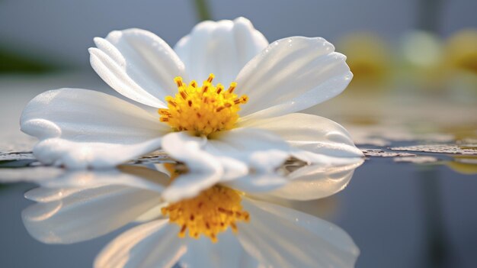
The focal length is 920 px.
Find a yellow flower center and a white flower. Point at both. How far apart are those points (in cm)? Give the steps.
Yellow flower center: pixel (203, 107), depth ≈ 17.8 cm
White flower: pixel (199, 107), depth ≈ 17.8 cm
Difference in the image plane ≈ 0.1 cm
Depth difference = 17.8 - 17.8 = 0.0 cm
Distance = √(difference in the image plane² + depth difference²) = √(0.1² + 0.0²) = 0.1 cm
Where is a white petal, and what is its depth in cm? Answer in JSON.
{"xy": [88, 117], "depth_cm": 18.1}
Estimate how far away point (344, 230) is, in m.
0.136
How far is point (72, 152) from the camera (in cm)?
16.4
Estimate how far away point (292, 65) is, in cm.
19.0
